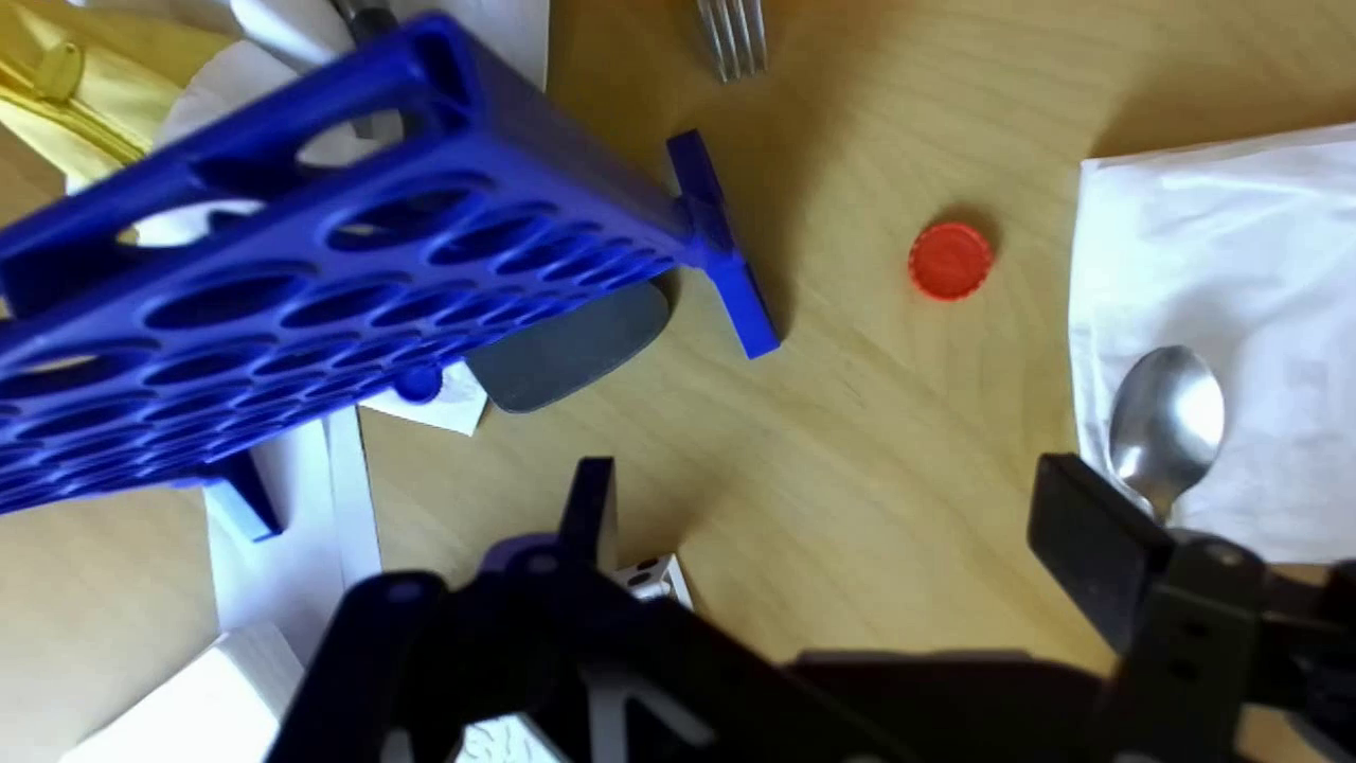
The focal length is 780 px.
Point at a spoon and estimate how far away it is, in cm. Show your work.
Location: (1167, 418)
Endpoints: (1116, 393), (1212, 462)
Span in pixels = sqrt((1212 - 1116)^2 + (462 - 393)^2) = 118 px
Real span: about 4.3 cm
Distance from the camera = focal length * real span / span in pixels = 780 * 4.3 / 118 = 28.4 cm
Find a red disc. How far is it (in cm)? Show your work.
Location: (949, 260)
Endpoints: (931, 298), (968, 224)
Span in pixels = sqrt((968 - 931)^2 + (298 - 224)^2) = 83 px
Real span: about 3.3 cm
Distance from the camera = focal length * real span / span in pixels = 780 * 3.3 / 83 = 31.0 cm
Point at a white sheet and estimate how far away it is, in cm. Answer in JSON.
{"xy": [1229, 254], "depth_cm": 29.5}
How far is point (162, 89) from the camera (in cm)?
32.1
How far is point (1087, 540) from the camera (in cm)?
13.9
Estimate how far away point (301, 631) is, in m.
0.40
